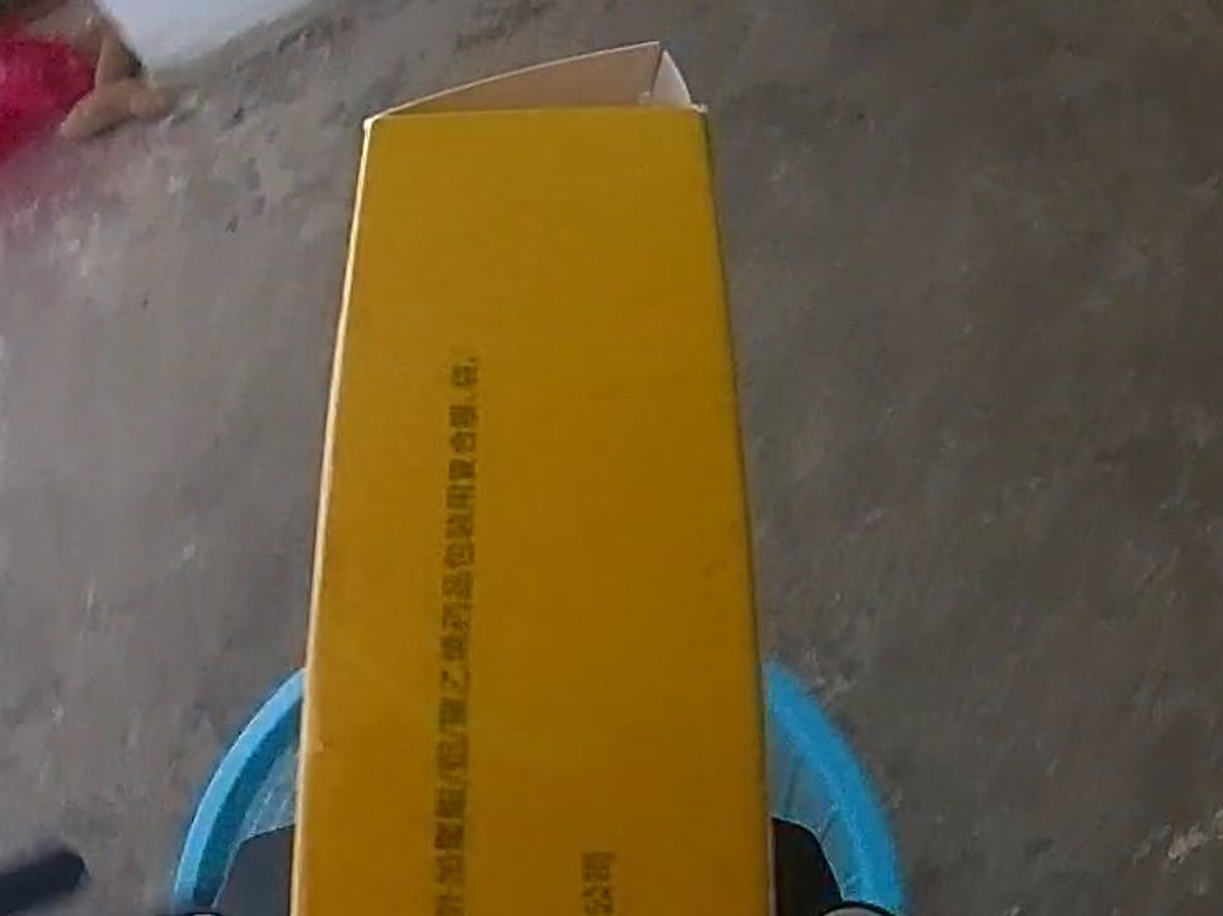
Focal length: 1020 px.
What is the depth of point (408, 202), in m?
0.083
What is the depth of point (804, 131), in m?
0.708
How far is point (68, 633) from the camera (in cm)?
70.8
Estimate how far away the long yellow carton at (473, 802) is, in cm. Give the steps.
Physical size ≈ 3.1 cm
Edges: (296, 800), (768, 806)
Size in pixels = √((768 - 296)² + (806 - 800)²) = 472 px
Depth = focal length · physical size / size in pixels = 1020 · 3.1 / 472 = 6.7 cm
